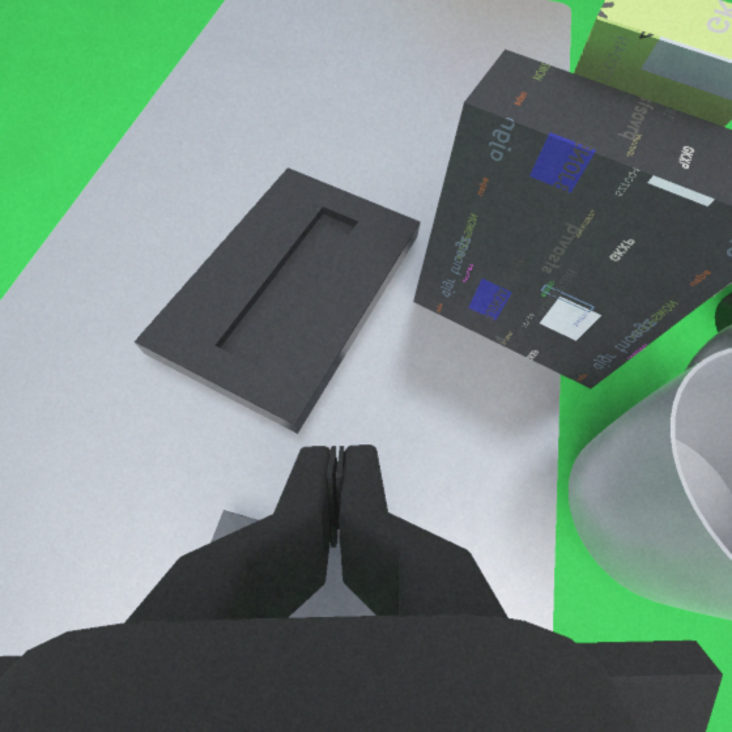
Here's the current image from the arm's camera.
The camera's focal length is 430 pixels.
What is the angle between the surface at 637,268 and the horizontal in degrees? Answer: 90°
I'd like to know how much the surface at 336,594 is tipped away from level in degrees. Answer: 0°
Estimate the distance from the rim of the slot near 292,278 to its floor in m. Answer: 0.006 m
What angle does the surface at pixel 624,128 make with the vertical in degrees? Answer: 90°
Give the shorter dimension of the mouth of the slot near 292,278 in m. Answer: 0.025 m
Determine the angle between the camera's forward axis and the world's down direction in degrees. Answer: 26°
